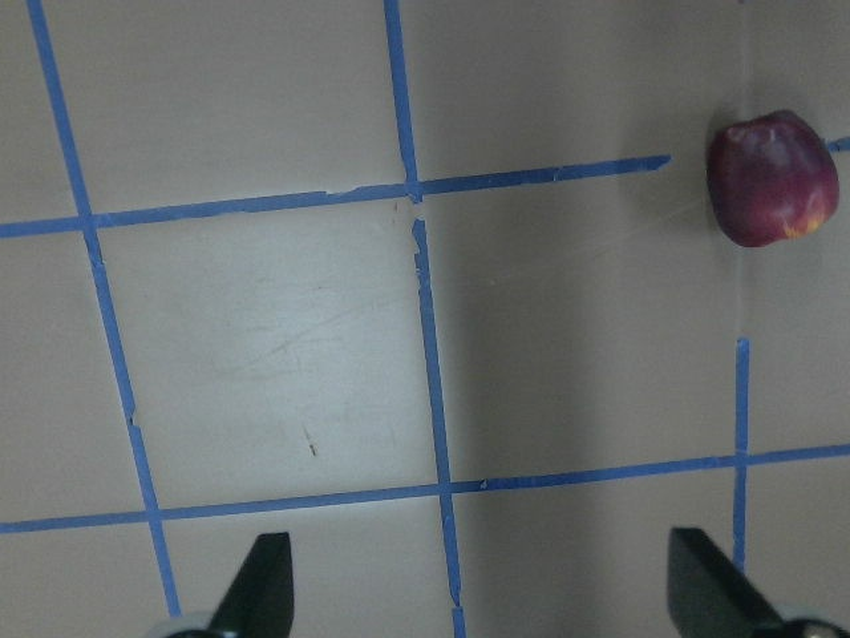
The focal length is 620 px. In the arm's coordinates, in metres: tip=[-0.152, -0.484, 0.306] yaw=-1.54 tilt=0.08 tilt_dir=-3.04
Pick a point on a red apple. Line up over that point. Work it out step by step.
Red apple: at (772, 169)
Where the gripper would land: (445, 318)
Gap right in the picture ≈ 0.205 m
Gap up in the picture ≈ 0.102 m
Picture right, in the arm's axes = (cos(yaw), sin(yaw)) = (cos(-1.54), sin(-1.54)) = (0.031, -1.000)
Picture up, in the arm's axes = (-sin(yaw), cos(yaw)) = (1.000, 0.031)
Move = gap right × picture right + gap up × picture up = 0.205 × (0.031, -1.000) + 0.102 × (1.000, 0.031) = (0.108, -0.202) m
New position = tip + move = (-0.152, -0.484) + (0.108, -0.202) = (-0.044, -0.686) m
Distance to move = √(0.108² + (-0.202)²) = 0.229 m
Lined up to begin with (within 0.02 m)? 0.229 ≥ 0.02, so no
